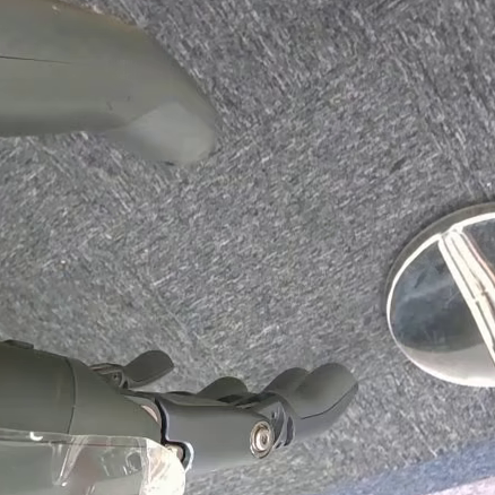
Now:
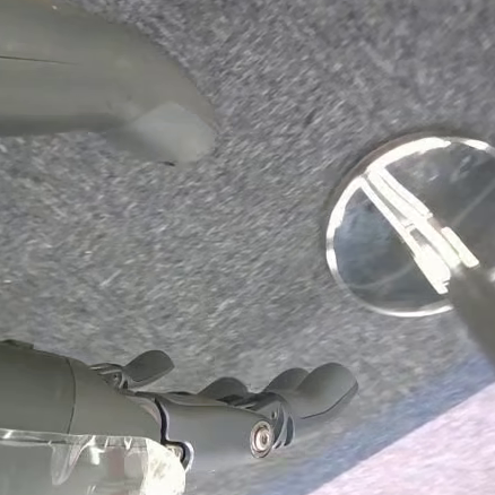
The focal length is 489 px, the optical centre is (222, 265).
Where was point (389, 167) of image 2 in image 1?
[472, 231]
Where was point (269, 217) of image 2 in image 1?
[333, 254]
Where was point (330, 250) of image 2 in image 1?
[389, 299]
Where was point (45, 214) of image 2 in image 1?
[112, 206]
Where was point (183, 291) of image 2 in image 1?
[231, 307]
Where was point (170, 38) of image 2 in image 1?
[272, 59]
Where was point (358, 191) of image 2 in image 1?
[433, 248]
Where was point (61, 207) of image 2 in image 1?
[129, 202]
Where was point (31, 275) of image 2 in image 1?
[86, 260]
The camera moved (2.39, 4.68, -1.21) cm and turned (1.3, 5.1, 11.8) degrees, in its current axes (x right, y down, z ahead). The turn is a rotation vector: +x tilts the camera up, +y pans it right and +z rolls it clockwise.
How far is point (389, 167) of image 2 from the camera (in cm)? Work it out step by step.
Match in image 1: (472, 231)
Lens distortion: small
With the camera's turn undone = (472, 231) rotated by (-1.3, -5.1, -11.8) degrees = (409, 199)
Disparity in y = 199 − 167 = 32 px
Pixels from centre = 199 − 265 = -66 px
Depth = (focal length × move down − pixels from centre × move ahead) / disparity = (489 × 4.68 − (-66) × (-1.21)) / 32 = (2288.52 − 79.86) / 32 = 2208.66 / 32 = 69.0 cm
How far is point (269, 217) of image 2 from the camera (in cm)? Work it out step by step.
Match in image 1: (333, 254)
Lens distortion: small
With the camera's turn undone = (333, 254) rotated by (-1.3, -5.1, -11.8) degrees = (285, 247)
Disparity in y = 247 − 217 = 30 px
Pixels from centre = 247 − 265 = -18 px
Depth = (focal length × move down − pixels from centre × move ahead) / disparity = (489 × 4.68 − (-18) × (-1.21)) / 30 = (2288.52 − 21.78) / 30 = 2266.74 / 30 = 75.6 cm
